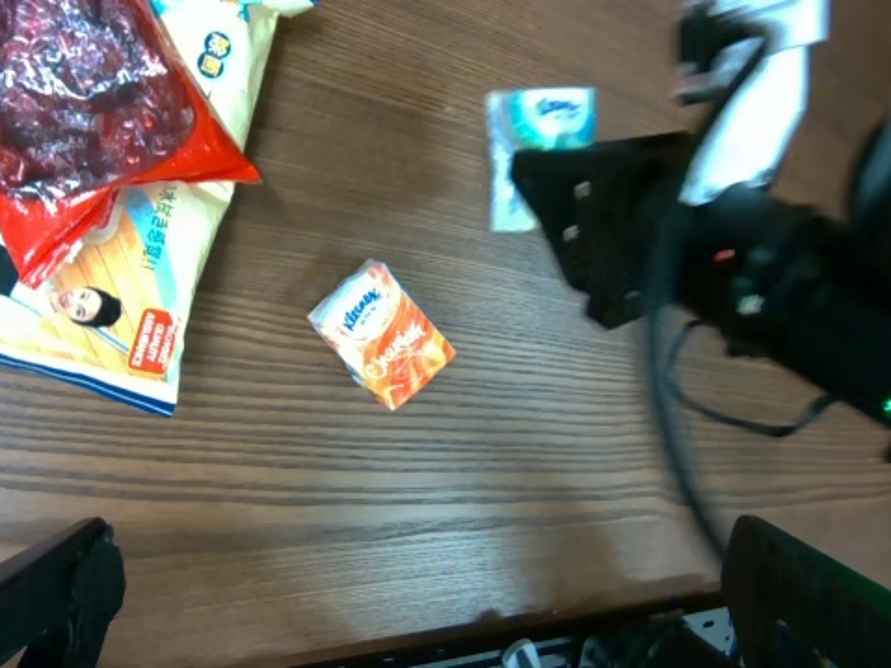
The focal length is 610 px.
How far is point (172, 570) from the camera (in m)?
0.335
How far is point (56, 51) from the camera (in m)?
0.221
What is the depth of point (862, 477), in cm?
67.0
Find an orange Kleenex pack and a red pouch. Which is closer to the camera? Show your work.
Orange Kleenex pack: at (371, 322), depth ≈ 33.0 cm
Red pouch: at (53, 90), depth ≈ 22.3 cm
Comparison: 22.3 < 33.0
Answer: red pouch
